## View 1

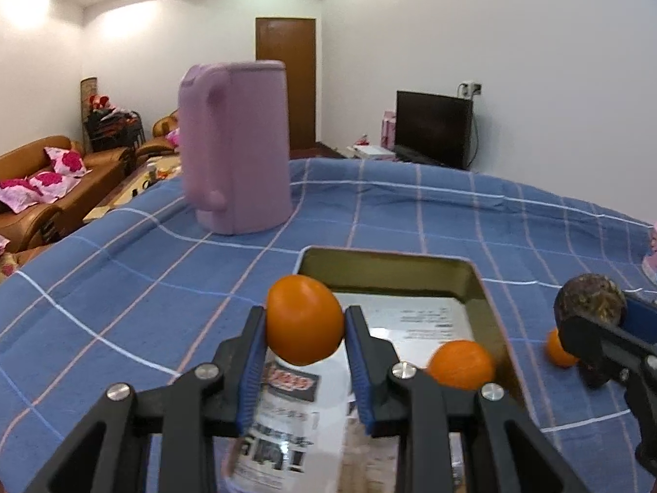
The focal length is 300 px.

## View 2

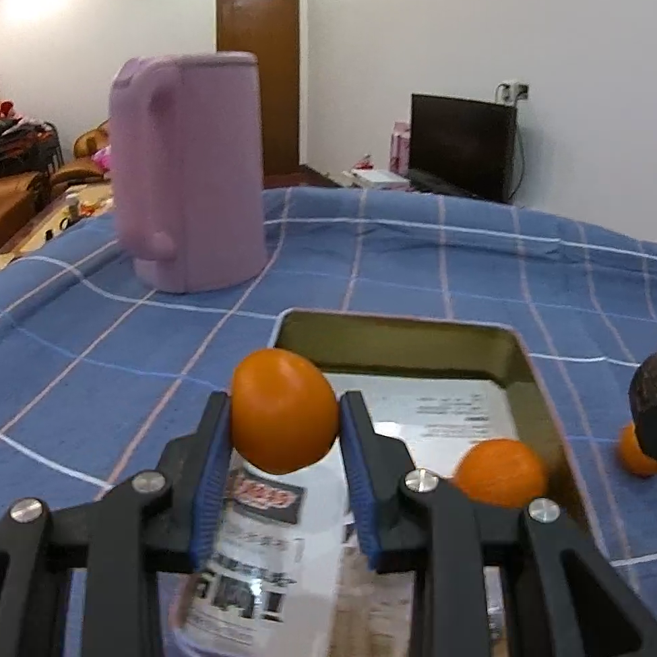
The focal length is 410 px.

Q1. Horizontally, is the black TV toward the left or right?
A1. Right

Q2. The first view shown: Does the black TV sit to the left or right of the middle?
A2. Right

